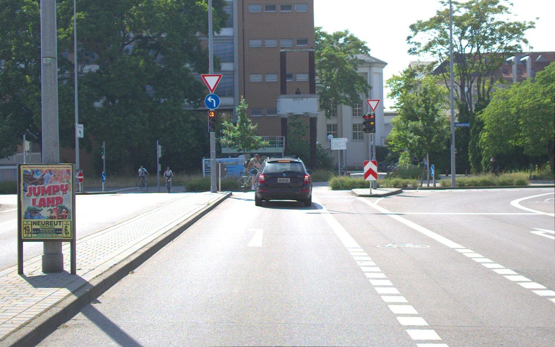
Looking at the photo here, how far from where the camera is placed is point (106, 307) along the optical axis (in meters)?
9.84

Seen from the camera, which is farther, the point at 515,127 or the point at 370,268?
the point at 515,127

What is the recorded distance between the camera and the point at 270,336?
8441 mm

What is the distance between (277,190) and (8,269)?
659 inches

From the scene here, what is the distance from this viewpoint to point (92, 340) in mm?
8202

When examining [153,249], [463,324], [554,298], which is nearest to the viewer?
[463,324]

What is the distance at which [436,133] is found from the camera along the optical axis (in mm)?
62807

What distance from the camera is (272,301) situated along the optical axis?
34.1ft

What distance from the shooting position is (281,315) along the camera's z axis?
9596 millimetres

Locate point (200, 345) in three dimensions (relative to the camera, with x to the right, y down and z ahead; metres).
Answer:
(-0.61, 1.42, 8.03)

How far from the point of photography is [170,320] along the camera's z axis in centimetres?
915

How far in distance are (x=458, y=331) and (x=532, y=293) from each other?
9.46 feet

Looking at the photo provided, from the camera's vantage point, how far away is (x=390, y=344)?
8149mm

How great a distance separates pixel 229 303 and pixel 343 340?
2.21m

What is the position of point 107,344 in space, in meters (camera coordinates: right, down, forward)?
(-1.36, 1.40, 8.01)

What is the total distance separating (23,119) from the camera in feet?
251

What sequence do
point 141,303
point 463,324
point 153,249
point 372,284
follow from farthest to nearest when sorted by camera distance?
point 153,249, point 372,284, point 141,303, point 463,324

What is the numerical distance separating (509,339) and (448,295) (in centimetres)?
256

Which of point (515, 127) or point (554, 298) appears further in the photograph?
point (515, 127)

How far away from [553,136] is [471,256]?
5344 cm

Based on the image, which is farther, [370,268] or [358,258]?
[358,258]

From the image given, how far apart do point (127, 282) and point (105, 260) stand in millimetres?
1430

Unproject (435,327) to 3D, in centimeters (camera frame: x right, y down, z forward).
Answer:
(146, 143, 906)
